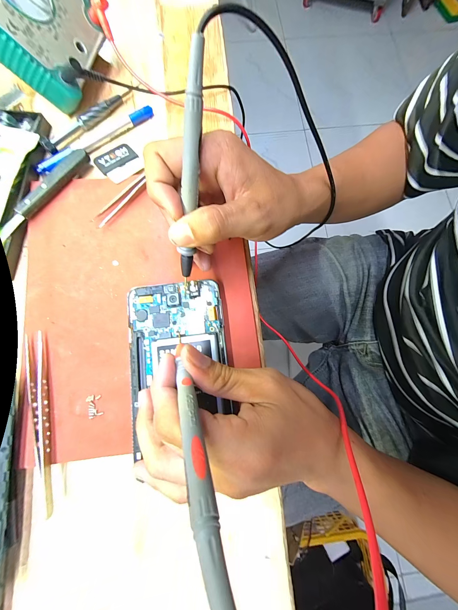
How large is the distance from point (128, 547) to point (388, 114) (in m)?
2.306

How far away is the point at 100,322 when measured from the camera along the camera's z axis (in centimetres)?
19.6

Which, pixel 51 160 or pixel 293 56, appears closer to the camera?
pixel 51 160

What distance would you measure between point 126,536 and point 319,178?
1.278ft

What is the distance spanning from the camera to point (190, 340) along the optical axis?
18.6 cm

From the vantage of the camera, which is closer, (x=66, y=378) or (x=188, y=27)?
(x=66, y=378)

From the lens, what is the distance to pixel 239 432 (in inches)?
4.51

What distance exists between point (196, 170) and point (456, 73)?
0.265 meters

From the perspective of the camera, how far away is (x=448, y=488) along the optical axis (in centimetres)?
20.0

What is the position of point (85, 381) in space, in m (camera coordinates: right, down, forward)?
(-0.115, 0.062, 0.186)

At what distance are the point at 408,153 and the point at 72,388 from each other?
0.410 m

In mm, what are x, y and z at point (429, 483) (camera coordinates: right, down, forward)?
(161, 144, 186)

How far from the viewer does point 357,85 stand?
4.836 feet

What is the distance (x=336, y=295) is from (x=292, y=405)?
256 millimetres

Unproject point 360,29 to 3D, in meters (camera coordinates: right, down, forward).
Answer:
(0.762, -1.594, 1.334)

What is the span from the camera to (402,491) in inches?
6.24

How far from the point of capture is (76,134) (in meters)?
0.242

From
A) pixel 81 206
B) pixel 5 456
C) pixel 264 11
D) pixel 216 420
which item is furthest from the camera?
pixel 264 11

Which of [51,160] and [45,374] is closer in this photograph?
[45,374]

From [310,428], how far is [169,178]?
175 mm

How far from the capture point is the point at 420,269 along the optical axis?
26.5cm

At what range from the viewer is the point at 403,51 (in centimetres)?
142.8

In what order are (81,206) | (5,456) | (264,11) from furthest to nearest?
(264,11)
(81,206)
(5,456)
